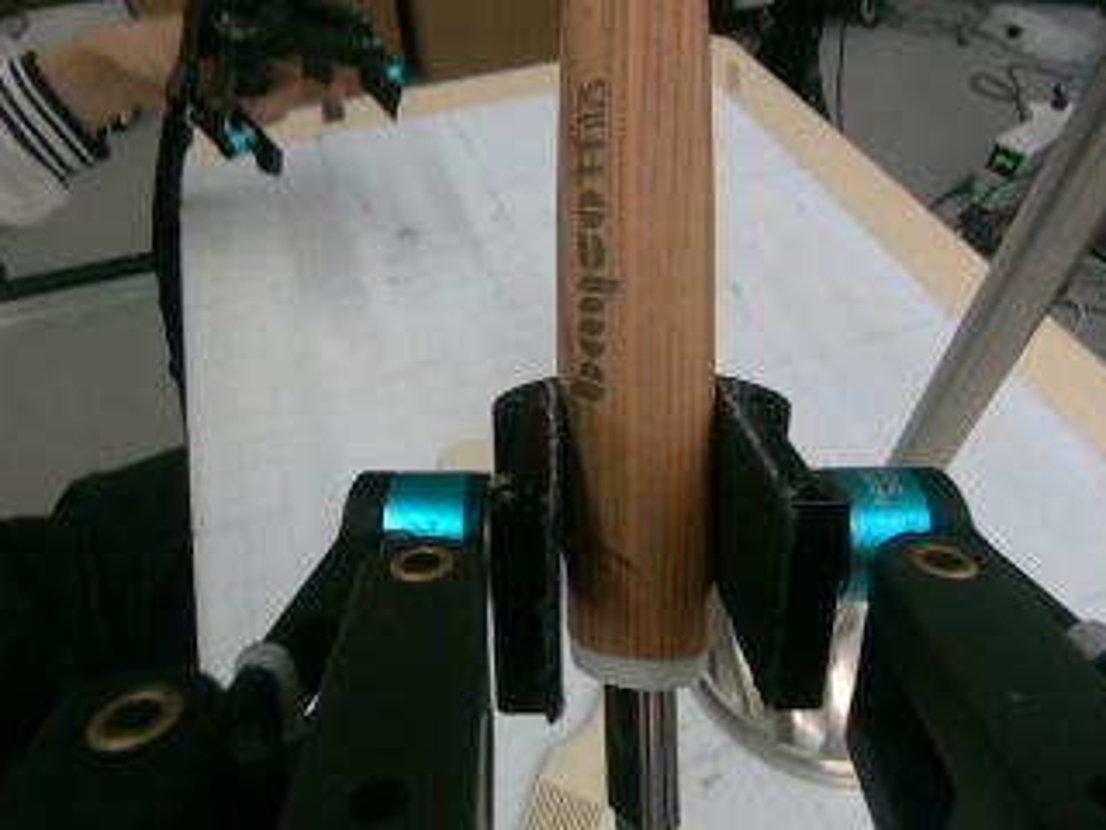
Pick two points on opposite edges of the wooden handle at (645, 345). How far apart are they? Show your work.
True span ≈ 2.0 cm
Edges: (561, 345), (713, 345)
Span in pixels = 713 − 561 = 152 px
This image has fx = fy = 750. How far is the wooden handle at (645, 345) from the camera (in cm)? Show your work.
Depth = focal length × true span ÷ span in pixels = 750 × 2.0 ÷ 152 = 9.9 cm
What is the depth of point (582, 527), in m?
0.100
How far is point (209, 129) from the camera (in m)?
0.437
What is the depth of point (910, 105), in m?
1.981
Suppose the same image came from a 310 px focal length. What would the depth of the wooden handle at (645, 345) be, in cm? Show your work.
Depth = focal length × true span ÷ span in pixels = 310 × 2.0 ÷ 152 = 4.1 cm
